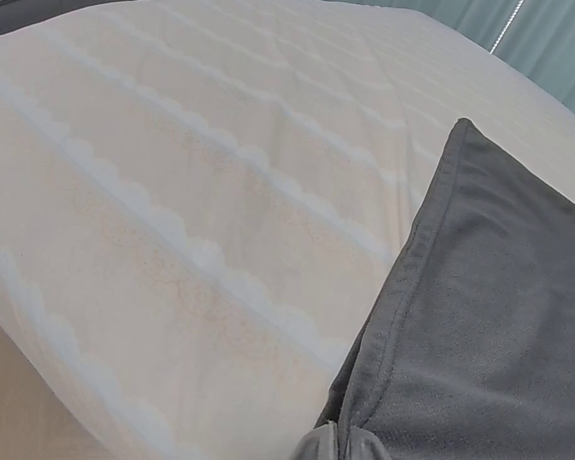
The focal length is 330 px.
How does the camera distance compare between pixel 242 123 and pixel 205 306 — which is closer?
pixel 205 306

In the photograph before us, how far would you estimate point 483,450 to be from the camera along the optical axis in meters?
0.112

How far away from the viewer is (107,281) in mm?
149

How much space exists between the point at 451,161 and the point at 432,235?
122 mm

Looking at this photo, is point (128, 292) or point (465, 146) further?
point (465, 146)

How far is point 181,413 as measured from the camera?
0.396 ft

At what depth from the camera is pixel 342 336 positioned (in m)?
0.154

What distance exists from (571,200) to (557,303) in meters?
0.249

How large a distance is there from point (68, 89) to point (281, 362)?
0.266 meters

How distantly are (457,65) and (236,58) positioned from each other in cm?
54.8

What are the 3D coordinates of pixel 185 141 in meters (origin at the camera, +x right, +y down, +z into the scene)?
(-0.070, -0.061, 0.221)

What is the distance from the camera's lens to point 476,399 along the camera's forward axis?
12.7 centimetres

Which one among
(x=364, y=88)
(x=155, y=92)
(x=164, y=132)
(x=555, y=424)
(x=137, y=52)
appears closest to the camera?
(x=555, y=424)

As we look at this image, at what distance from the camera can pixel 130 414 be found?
0.397ft

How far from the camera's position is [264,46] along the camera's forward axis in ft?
1.243

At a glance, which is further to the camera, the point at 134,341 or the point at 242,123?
the point at 242,123

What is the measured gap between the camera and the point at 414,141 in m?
0.304

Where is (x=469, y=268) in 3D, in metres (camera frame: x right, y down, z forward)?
(0.124, 0.025, 0.201)

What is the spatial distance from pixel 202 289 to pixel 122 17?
38.9 centimetres

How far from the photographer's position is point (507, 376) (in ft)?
0.460

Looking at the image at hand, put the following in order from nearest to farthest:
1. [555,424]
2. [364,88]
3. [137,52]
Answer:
1. [555,424]
2. [137,52]
3. [364,88]

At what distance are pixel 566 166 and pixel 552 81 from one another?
3.812ft

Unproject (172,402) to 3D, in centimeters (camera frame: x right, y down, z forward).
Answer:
(-5.0, 6.9, 12.3)
